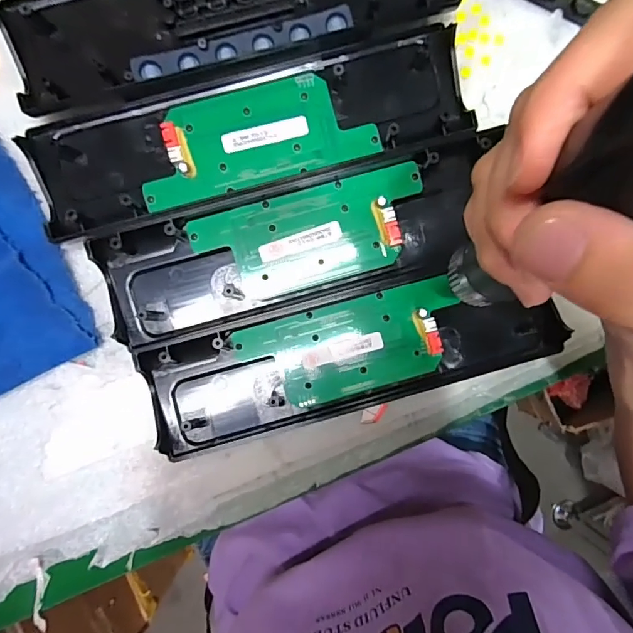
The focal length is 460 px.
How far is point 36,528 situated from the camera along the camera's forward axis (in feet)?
0.906

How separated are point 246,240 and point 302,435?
12.2cm

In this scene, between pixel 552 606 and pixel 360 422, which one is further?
pixel 360 422

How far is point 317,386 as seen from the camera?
0.892 feet

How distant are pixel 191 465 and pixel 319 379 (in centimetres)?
9.7

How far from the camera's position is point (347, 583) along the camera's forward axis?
26.8cm

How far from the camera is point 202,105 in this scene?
27.7cm

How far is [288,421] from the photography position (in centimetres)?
27.5

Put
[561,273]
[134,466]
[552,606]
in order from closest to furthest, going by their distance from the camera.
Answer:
[561,273]
[552,606]
[134,466]

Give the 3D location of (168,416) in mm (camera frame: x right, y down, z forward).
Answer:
(-86, 60, 271)

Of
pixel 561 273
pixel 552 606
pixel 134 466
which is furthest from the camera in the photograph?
pixel 134 466

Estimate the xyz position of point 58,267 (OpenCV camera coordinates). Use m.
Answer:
(-0.150, -0.026, 0.283)

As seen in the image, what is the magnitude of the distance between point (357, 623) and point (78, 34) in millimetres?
370

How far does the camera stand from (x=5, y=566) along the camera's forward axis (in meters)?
0.281

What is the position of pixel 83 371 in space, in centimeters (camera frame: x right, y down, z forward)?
(-13.9, 3.5, 28.4)

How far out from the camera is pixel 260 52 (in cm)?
28.4

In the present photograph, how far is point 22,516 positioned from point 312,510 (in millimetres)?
198

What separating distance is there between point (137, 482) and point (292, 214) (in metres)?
0.186

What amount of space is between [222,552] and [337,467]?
211 millimetres

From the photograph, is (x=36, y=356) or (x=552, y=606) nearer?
(x=552, y=606)

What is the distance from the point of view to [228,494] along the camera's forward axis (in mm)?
287

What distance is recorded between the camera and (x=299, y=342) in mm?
274
